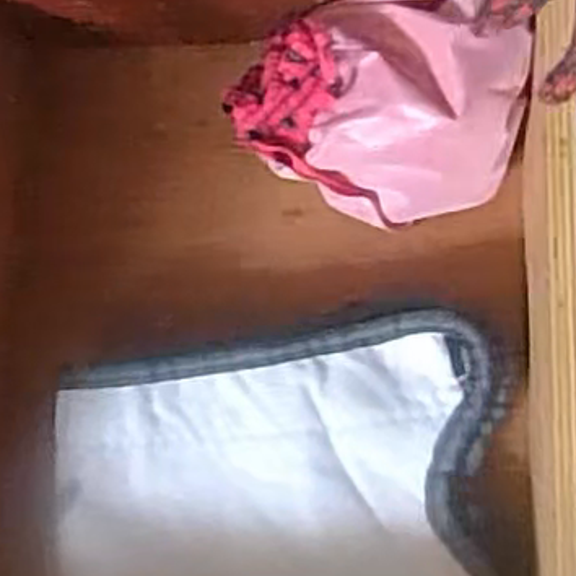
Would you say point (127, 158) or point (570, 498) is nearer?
point (570, 498)

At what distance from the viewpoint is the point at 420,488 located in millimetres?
440

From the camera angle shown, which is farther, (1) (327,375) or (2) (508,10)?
(1) (327,375)

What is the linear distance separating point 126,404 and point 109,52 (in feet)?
0.526

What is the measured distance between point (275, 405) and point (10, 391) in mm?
122

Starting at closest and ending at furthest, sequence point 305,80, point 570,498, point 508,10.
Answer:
point 508,10
point 570,498
point 305,80

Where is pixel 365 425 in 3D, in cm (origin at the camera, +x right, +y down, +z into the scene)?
(3.2, 5.7, 44.5)

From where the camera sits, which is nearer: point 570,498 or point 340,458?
point 570,498

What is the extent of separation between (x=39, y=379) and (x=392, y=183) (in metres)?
0.181

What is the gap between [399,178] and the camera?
0.451m

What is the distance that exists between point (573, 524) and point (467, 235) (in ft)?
0.499

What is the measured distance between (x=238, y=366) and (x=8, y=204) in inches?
5.20

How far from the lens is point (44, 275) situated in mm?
488

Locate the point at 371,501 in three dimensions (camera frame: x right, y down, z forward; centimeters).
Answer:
(3.5, 8.9, 44.3)

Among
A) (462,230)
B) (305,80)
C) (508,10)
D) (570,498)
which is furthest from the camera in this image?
(462,230)

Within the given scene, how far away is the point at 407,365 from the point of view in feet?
1.464

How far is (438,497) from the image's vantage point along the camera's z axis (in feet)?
1.442

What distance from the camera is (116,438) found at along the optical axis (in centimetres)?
45.1

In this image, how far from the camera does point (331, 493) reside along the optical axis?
1.465 feet

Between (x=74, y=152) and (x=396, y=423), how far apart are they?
0.631 feet

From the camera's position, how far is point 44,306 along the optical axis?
19.15 inches

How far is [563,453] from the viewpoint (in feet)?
1.249

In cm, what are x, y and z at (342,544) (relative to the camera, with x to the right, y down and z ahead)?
(2.3, 10.7, 44.6)
